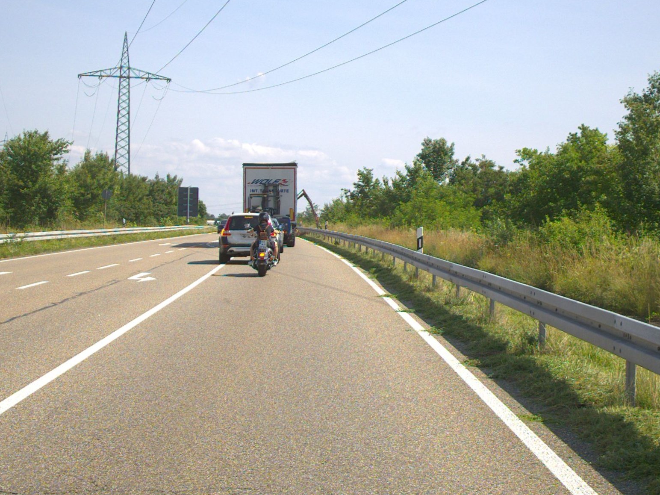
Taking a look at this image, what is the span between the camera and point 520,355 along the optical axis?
1439 cm

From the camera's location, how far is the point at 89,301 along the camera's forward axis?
23791 millimetres

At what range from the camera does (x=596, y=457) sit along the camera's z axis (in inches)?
357

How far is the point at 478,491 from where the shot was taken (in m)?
7.93

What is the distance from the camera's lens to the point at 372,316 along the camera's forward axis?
68.7 ft

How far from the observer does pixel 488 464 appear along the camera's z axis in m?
8.83

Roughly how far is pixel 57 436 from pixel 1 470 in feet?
4.25

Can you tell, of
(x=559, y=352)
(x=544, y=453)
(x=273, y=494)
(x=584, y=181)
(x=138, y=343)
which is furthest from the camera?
(x=584, y=181)

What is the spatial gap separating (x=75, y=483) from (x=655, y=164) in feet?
112

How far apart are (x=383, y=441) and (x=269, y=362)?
16.1 feet

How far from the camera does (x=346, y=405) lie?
11343mm

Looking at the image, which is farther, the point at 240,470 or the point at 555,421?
the point at 555,421

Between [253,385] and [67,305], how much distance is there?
35.0ft

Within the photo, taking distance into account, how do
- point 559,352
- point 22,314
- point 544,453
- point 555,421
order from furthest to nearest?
1. point 22,314
2. point 559,352
3. point 555,421
4. point 544,453

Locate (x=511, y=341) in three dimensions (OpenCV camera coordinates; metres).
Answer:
(1.94, 0.99, 15.63)

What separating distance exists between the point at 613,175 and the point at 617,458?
37.2 m

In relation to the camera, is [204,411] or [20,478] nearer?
[20,478]

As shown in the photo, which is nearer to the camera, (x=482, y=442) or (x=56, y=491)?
(x=56, y=491)

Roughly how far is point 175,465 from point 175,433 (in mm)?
1121

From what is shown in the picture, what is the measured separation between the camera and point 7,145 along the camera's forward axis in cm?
7713

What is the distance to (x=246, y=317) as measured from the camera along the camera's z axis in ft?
66.4

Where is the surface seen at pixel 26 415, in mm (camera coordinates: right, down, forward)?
(-2198, 1205, 10587)

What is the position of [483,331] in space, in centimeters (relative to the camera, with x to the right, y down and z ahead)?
(181, 99, 1732)
